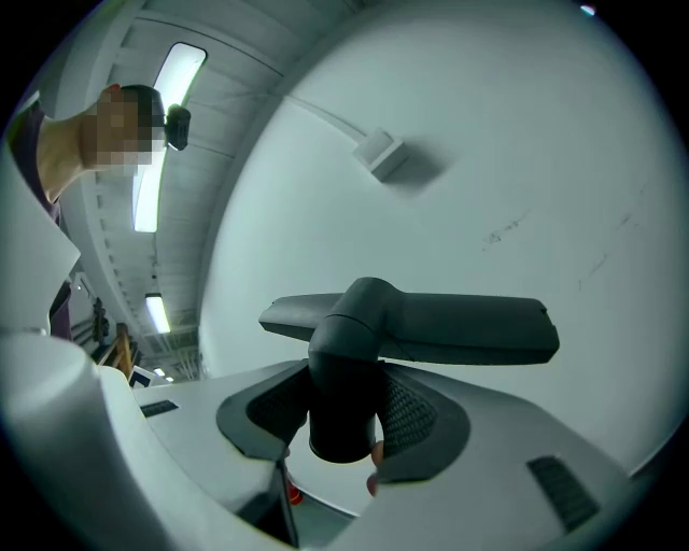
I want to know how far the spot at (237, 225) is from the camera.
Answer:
30.9 in
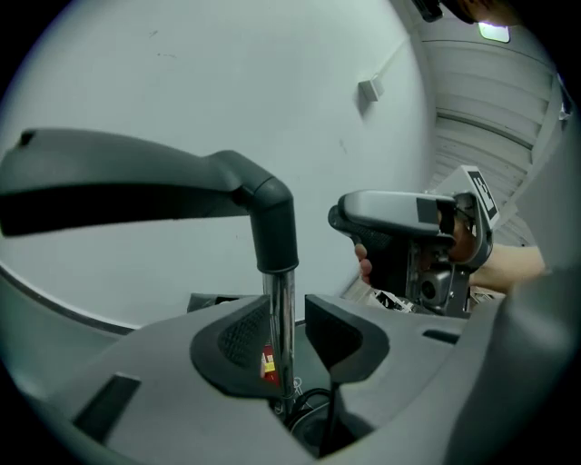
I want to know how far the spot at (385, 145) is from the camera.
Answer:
19.9 in
